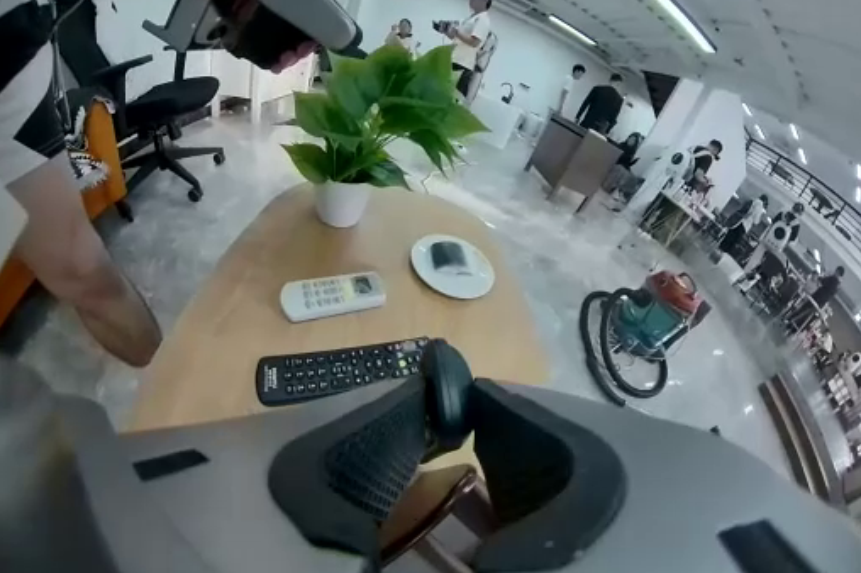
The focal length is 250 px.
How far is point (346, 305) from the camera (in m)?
0.307
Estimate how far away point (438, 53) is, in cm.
26.5
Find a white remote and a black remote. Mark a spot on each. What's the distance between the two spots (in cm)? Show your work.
White remote: at (351, 292), depth ≈ 31.8 cm
Black remote: at (287, 380), depth ≈ 21.0 cm
Difference across the image ≈ 8.0 cm
Depth difference = 31.8 − 21.0 = 10.8 cm
Total distance = √(difference across the image² + depth difference²) = √(8.0² + 10.8²) = 13.4 cm
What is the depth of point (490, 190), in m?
2.066
